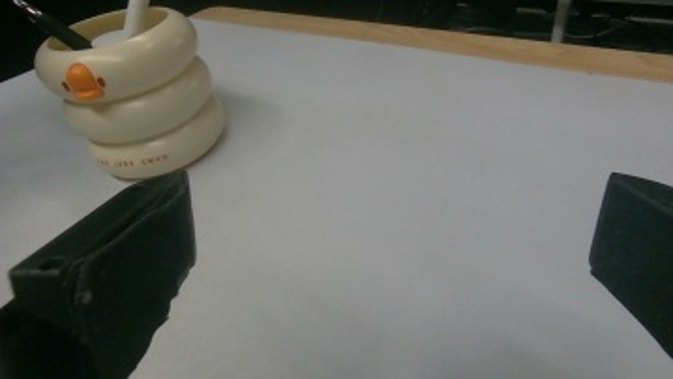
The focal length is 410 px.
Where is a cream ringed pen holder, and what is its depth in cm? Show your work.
Location: (134, 85)
Opposite edges: (69, 119), (208, 70)
Span in pixels = √((208 - 69)² + (119 - 70)²) = 147 px
Actual span ≈ 9.6 cm
Distance from the camera = focal length · actual span / span in pixels = 410 · 9.6 / 147 = 26.8 cm
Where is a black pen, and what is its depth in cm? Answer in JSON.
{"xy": [57, 29], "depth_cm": 26.6}
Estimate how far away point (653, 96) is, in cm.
30.2
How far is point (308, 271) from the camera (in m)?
0.220
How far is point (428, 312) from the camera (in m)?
0.193
